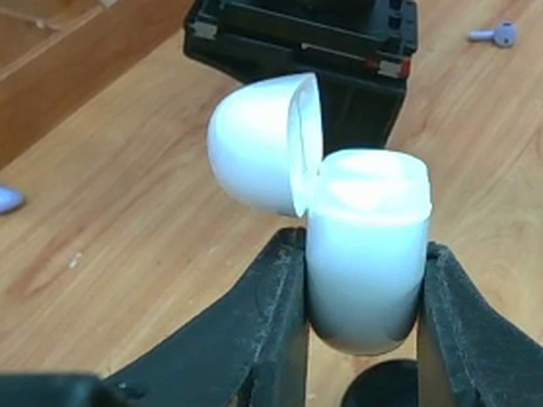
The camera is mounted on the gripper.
How far is the spot at pixel [22, 242] from where the picture was taken? Roughly is fine. approximately 39 cm
How far is the spot at pixel [470, 88] beyond the spot at pixel [534, 396] as seen from the camera? Roughly is fine. approximately 39 cm
Which is the more faraway one, the spot at pixel [32, 150] or the spot at pixel [203, 394]? the spot at pixel [32, 150]
